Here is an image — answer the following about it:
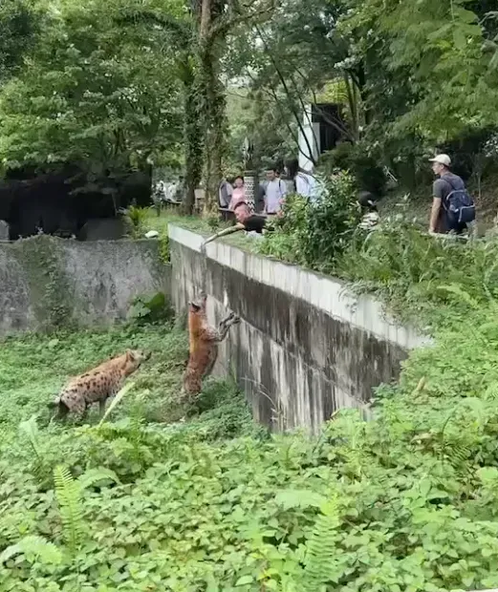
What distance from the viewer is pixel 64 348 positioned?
44.6ft

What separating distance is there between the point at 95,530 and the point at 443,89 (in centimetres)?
1281

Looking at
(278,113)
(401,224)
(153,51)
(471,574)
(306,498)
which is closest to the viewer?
(471,574)

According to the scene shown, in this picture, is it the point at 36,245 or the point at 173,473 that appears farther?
the point at 36,245

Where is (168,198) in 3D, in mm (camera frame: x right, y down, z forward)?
(-2316, -2822, 24579)

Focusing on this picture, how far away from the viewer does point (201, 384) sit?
32.5 ft

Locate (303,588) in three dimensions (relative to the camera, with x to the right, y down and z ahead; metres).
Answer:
(0.15, 0.81, 2.35)

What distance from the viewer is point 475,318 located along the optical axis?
499 cm

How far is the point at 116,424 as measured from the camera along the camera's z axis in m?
4.96

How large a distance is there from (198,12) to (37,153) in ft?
22.6

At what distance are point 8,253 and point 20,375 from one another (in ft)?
11.0

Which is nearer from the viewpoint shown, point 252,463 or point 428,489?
point 428,489

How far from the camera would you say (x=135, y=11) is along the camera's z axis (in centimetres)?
1785

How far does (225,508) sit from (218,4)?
12.0m

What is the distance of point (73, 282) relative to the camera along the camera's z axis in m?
14.7

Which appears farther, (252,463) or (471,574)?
(252,463)

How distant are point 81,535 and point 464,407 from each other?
72.5 inches

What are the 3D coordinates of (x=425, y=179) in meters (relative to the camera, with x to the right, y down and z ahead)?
(3.87, -2.54, 18.85)

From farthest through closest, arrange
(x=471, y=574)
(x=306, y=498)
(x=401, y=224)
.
(x=401, y=224) > (x=306, y=498) > (x=471, y=574)

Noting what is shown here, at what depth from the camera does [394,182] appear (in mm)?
19493

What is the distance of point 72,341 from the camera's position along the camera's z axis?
46.0ft

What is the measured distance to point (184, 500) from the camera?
3319 mm

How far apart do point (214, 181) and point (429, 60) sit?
13.2ft
